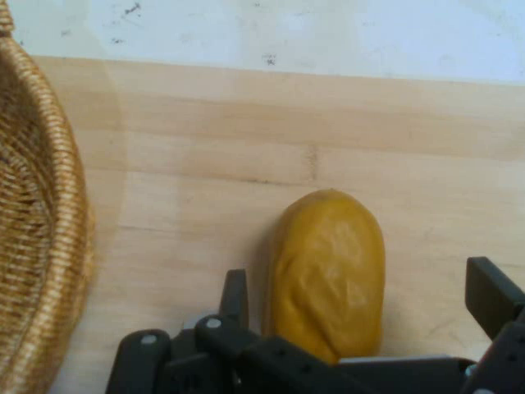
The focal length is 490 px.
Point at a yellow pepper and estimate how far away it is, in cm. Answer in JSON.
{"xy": [328, 275], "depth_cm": 20.6}
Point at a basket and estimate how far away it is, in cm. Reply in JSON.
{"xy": [37, 247], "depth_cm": 26.3}
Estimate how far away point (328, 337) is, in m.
0.20
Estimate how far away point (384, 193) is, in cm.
27.2
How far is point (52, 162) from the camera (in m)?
0.20
